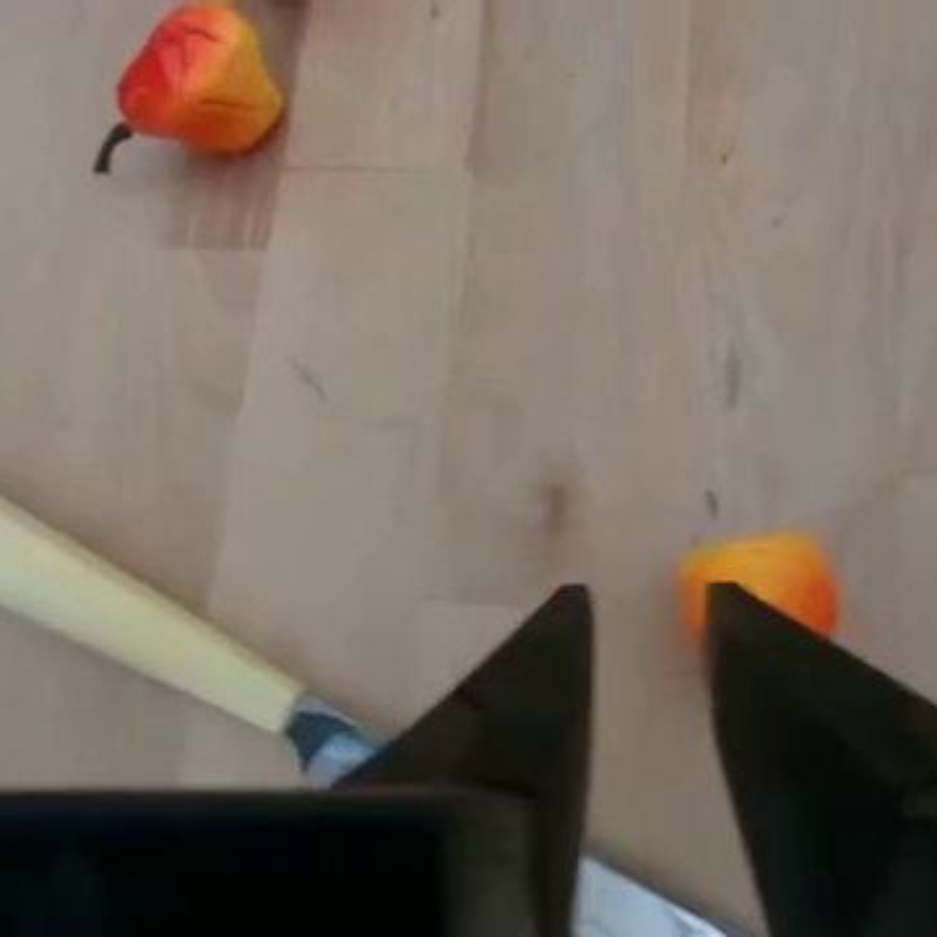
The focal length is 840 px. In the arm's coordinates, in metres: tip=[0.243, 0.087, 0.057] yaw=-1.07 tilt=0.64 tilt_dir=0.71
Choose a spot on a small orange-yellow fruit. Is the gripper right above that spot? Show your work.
Small orange-yellow fruit: pixel (776, 563)
Where the gripper would land: (663, 644)
Error right in the image: about 0.022 m
Error up in the image: about 0.014 m
Image right, in the arm's axes = (cos(yaw), sin(yaw)) = (cos(-1.07), sin(-1.07)) = (0.480, -0.877)
Image up, in the arm's axes = (-sin(yaw), cos(yaw)) = (0.877, 0.480)
Move = error right * image right + error up * image up = 0.022 * (0.480, -0.877) + 0.014 * (0.877, 0.480) = (0.023, -0.013) m
New position = tip + move = (0.243, 0.087) + (0.023, -0.013) = (0.266, 0.074) m
Distance to move = sqrt(0.023^2 + (-0.013)^2) = 0.026 m
Lined up (within 0.02 m)? 0.026 >= 0.02, so no
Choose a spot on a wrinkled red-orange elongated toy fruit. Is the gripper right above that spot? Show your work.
Wrinkled red-orange elongated toy fruit: pixel (199, 92)
Where the gripper would land: (663, 644)
Error right in the image: about -0.095 m
Error up in the image: about 0.116 m
Image right, in the arm's axes = (cos(yaw), sin(yaw)) = (cos(-1.07), sin(-1.07)) = (0.480, -0.877)
Image up, in the arm's axes = (-sin(yaw), cos(yaw)) = (0.877, 0.480)
Move = error right * image right + error up * image up = -0.095 * (0.480, -0.877) + 0.116 * (0.877, 0.480) = (0.056, 0.139) m
New position = tip + move = (0.243, 0.087) + (0.056, 0.139) = (0.299, 0.226) m
Distance to move = sqrt(0.056^2 + 0.139^2) = 0.150 m
Lined up (within 0.02 m)? 0.150 >= 0.02, so no
